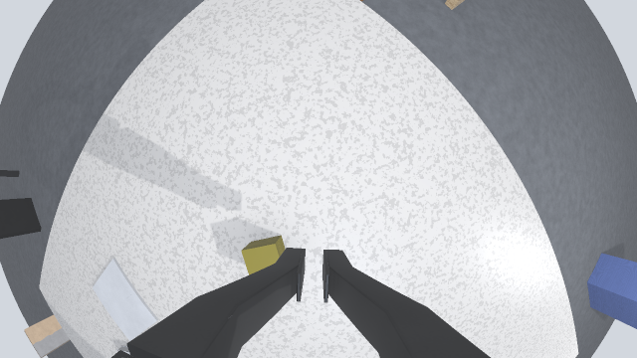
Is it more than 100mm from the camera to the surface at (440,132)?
Yes

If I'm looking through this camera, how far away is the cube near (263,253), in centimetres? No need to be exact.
It's roughly 17cm from the lens.

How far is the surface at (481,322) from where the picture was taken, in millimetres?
Estimated at 195mm.

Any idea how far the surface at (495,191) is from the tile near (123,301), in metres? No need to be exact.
It's about 0.44m.

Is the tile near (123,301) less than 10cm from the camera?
No

